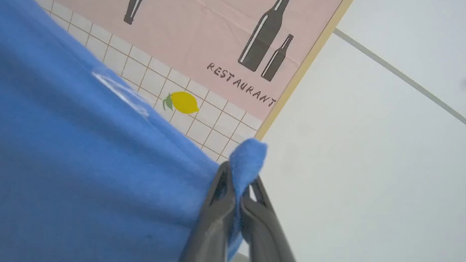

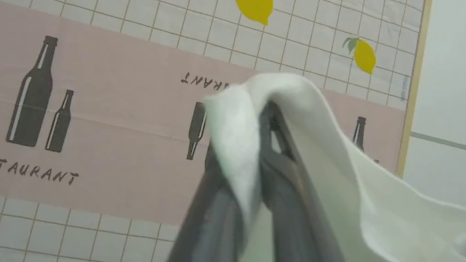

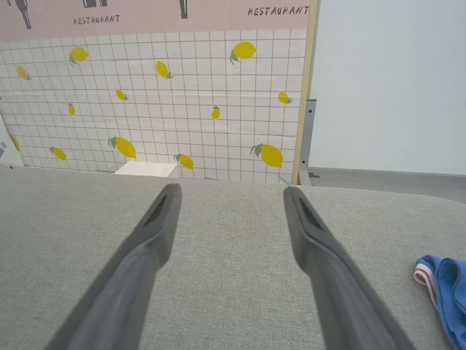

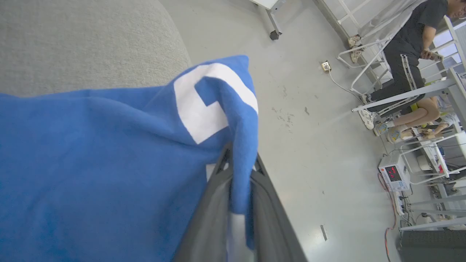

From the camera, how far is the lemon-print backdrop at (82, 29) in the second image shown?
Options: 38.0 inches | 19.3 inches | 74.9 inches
19.3 inches
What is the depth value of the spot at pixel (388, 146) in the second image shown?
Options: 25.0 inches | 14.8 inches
25.0 inches
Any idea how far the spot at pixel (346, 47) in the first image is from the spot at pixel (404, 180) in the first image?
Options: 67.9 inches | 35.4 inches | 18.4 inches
18.4 inches
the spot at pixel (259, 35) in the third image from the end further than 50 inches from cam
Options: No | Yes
No
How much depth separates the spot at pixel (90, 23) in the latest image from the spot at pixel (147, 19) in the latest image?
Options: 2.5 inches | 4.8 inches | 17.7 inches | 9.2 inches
2.5 inches
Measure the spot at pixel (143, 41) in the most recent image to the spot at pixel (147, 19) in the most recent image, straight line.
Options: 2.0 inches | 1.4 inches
2.0 inches
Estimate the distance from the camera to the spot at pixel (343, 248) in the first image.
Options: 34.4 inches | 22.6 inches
34.4 inches
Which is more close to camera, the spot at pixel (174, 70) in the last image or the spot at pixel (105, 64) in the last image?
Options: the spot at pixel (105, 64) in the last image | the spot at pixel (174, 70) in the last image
the spot at pixel (105, 64) in the last image
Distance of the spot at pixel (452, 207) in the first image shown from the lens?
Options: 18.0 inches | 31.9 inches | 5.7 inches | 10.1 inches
31.9 inches
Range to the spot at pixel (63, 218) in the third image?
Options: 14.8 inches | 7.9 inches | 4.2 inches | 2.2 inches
14.8 inches
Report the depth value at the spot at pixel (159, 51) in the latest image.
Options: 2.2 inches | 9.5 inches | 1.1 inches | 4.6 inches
9.5 inches
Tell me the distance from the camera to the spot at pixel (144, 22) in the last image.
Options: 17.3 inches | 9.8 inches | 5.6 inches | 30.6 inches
9.8 inches
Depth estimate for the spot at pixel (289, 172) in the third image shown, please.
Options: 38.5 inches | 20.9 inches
38.5 inches
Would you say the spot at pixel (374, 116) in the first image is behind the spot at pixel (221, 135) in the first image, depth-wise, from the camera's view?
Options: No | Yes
Yes
